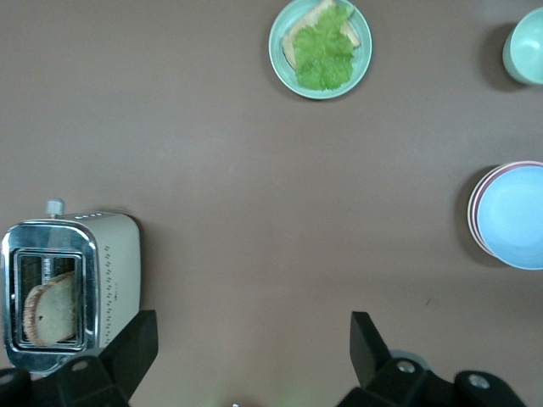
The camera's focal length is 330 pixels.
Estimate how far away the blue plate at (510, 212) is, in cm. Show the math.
Real size ≈ 18.6 cm
Edge pixels: (510, 170), (510, 264)
Apparent size = 264 − 170 = 94 px
Depth = focal length × real size / apparent size = 330 × 18.6 / 94 = 65.3 cm
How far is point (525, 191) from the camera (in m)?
0.649
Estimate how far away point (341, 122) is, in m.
0.655
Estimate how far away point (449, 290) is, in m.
0.677
